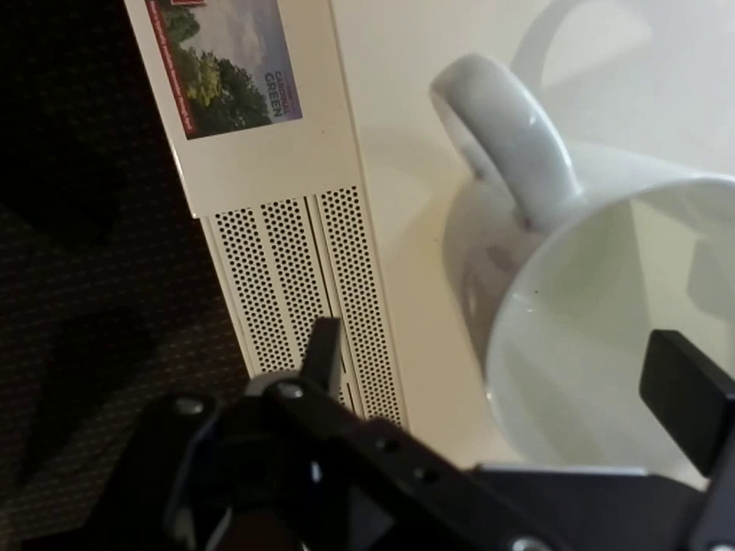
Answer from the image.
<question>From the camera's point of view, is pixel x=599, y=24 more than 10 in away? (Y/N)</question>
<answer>N.</answer>
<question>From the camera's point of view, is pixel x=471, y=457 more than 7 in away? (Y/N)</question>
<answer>Y.</answer>
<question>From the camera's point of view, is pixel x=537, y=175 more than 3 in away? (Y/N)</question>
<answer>Y.</answer>
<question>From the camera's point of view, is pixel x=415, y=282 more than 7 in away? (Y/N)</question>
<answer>Y.</answer>
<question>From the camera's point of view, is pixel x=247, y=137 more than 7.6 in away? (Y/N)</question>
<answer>Y.</answer>
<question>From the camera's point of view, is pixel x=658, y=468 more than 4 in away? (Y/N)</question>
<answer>Y.</answer>
